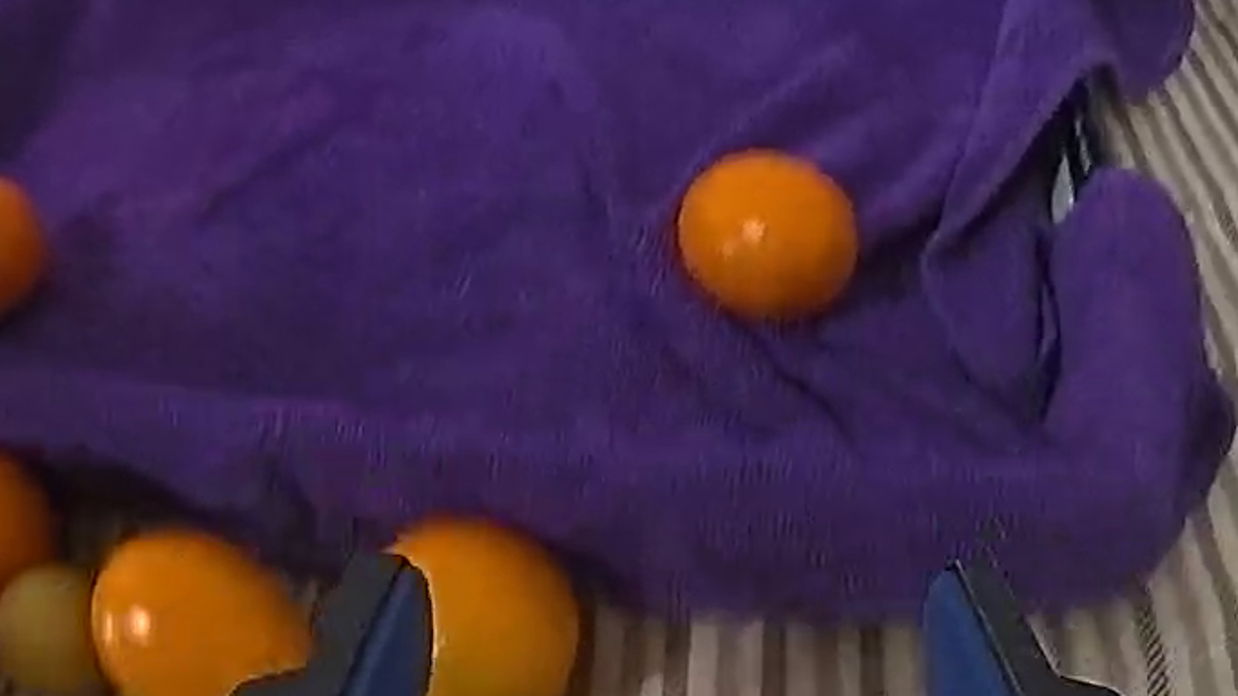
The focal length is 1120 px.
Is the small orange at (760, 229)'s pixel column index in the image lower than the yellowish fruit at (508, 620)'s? No
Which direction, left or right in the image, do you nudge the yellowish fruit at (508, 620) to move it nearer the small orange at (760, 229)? Right
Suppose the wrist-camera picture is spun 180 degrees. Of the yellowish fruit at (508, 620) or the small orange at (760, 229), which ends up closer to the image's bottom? The small orange
